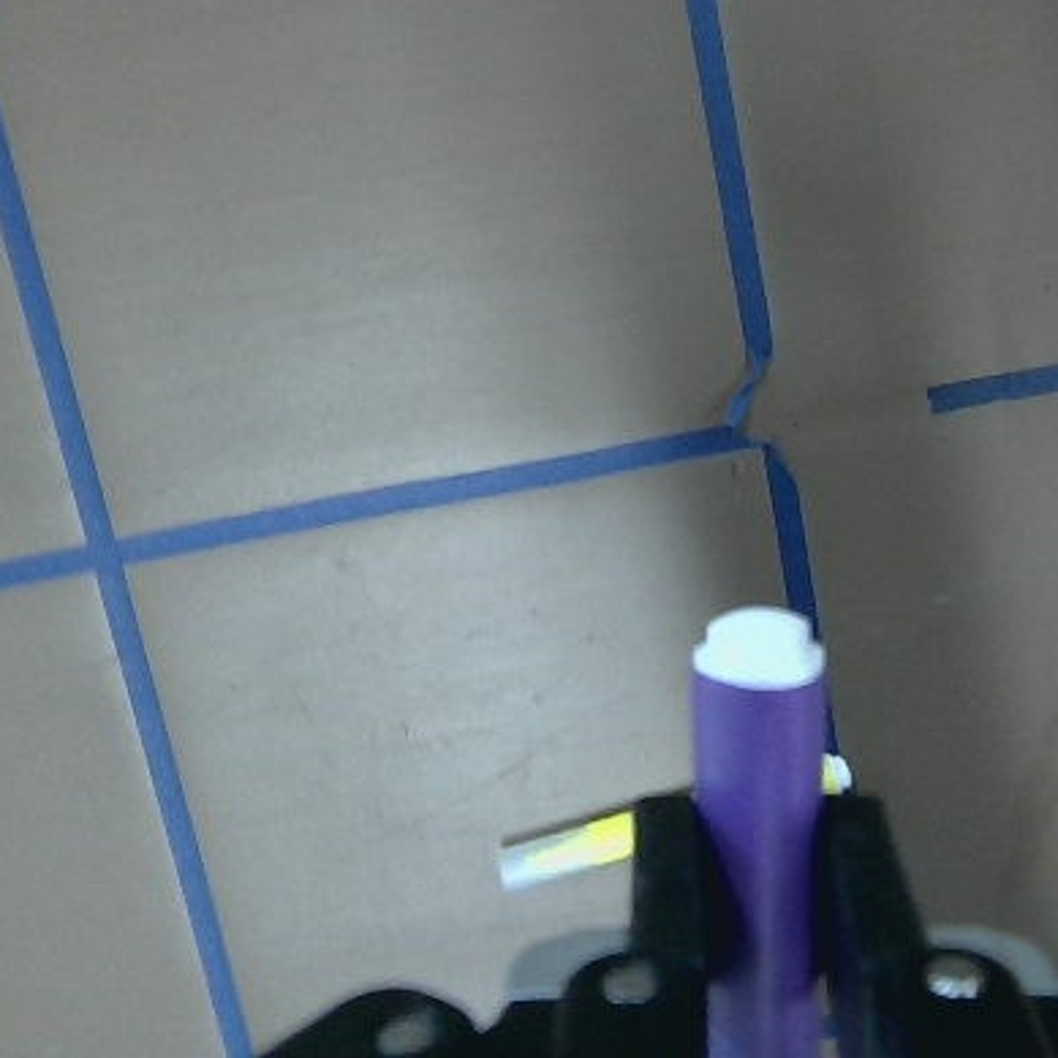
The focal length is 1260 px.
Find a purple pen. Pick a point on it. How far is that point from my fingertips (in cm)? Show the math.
Where the fingertips would meet: pixel (770, 863), depth ≈ 16.0 cm
Purple pen: pixel (760, 662), depth ≈ 14.4 cm
Forward = object depth - fingertip depth = 14.4 - 16.0 = -1.6 cm
Right of the fingertips ≈ -0.2 cm
Down from the fingertips ≈ -2.9 cm
Total distance = sqrt(forward^2 + right^2 + down^2) = sqrt((-1.6)^2 + (-0.2)^2 + (-2.9)^2) = 3.3 cm
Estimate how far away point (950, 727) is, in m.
0.47
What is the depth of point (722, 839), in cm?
14.7
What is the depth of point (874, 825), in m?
0.15
